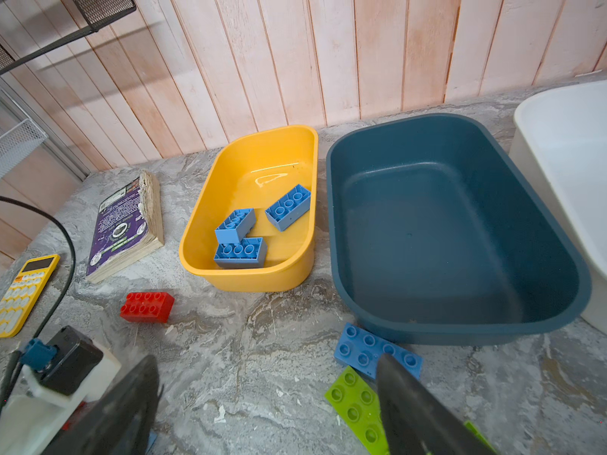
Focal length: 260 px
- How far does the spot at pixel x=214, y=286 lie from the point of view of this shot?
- About 32.2 cm.
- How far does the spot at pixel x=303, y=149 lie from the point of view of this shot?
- About 40.6 cm.
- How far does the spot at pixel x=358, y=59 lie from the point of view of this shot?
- About 44.5 cm.
